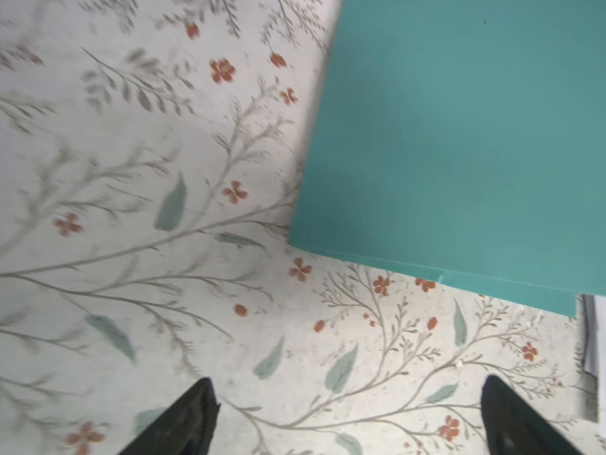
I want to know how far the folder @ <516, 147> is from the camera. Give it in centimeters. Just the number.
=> 15.7
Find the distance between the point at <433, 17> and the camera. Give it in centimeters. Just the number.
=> 19.7
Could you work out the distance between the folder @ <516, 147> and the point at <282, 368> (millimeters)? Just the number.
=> 190
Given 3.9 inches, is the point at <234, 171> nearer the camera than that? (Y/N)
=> N.
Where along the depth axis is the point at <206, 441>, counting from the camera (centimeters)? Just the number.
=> 9.4
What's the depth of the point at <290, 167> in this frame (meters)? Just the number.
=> 0.201
